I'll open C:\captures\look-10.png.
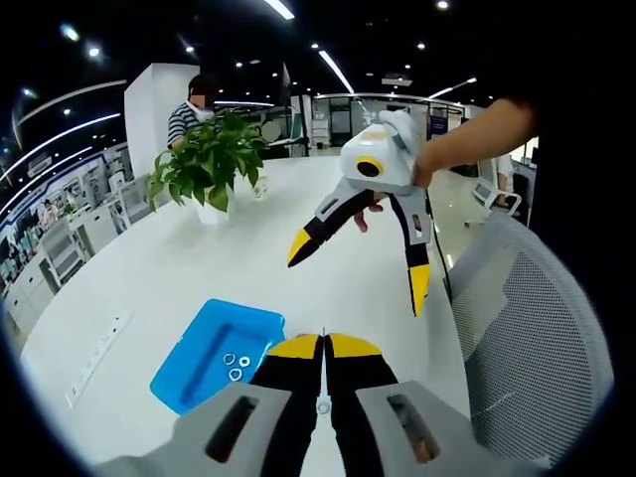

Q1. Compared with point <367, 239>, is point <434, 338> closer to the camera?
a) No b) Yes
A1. b)

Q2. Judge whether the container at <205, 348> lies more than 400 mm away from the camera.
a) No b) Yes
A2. a)

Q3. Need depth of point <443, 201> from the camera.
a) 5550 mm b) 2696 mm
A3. b)

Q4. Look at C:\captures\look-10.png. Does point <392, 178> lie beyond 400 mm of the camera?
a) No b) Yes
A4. a)

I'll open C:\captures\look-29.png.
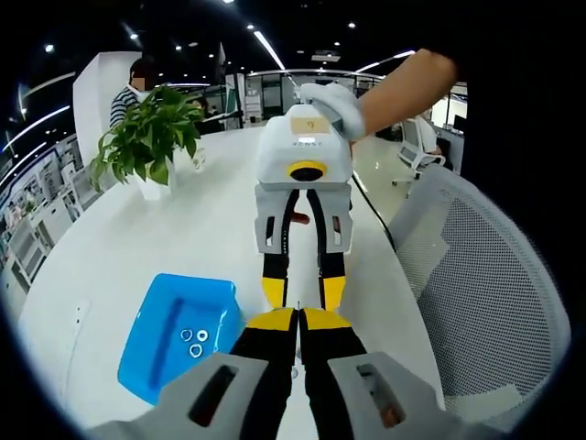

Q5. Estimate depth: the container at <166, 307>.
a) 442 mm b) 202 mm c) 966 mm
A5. b)

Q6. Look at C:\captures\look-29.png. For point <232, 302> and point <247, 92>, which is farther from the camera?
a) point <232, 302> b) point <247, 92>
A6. b)

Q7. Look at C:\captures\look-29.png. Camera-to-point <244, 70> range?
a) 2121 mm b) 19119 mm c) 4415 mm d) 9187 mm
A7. c)

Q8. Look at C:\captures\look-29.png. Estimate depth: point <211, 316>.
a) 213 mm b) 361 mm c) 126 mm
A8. a)

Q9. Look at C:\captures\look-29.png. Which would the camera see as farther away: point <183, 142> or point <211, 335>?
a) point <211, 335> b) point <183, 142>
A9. b)

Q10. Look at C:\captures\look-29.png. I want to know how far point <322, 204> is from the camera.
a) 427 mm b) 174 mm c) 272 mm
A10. b)

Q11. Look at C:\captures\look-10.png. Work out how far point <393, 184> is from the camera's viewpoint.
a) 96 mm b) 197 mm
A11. b)

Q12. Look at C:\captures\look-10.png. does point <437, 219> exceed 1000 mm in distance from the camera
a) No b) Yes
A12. b)

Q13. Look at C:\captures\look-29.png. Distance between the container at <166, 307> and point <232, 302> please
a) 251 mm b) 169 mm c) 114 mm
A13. c)

